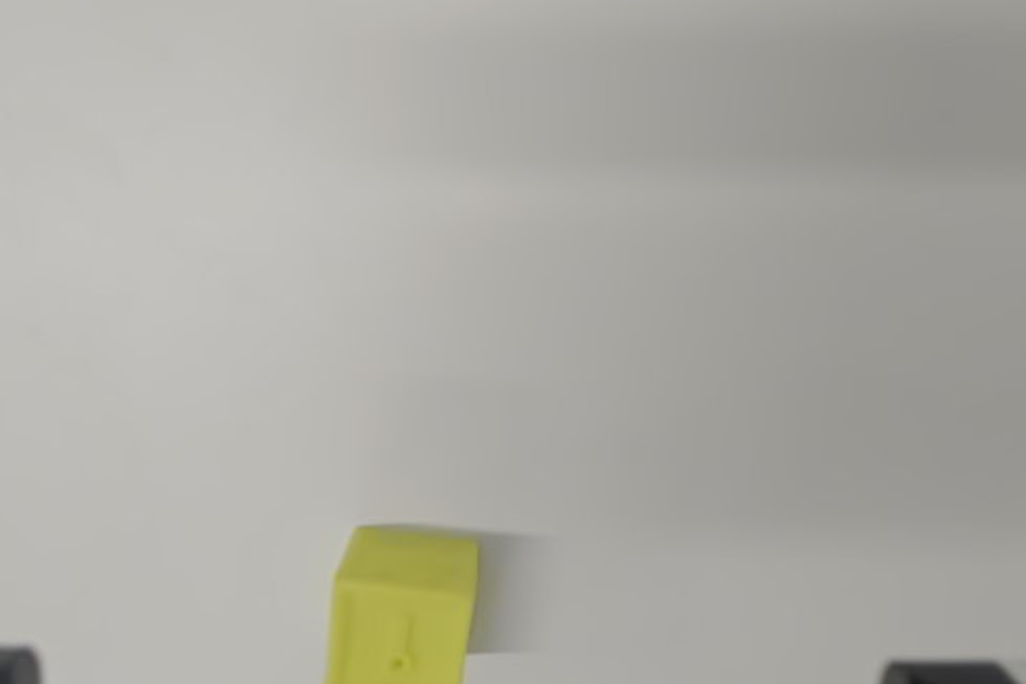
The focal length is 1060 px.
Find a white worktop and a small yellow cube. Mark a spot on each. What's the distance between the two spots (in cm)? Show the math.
White worktop: at (411, 212), depth ≈ 41.6 cm
Small yellow cube: at (398, 620), depth ≈ 40.7 cm
Gap across the image ≈ 15.9 cm
Depth gap = 41.6 - 40.7 = 0.9 cm
Straight-line distance = √(gap across the image² + depth gap²) = √(15.9² + 0.9²) = 15.9 cm
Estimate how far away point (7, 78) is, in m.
0.410
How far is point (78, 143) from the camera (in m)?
0.415
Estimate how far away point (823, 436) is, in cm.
43.3
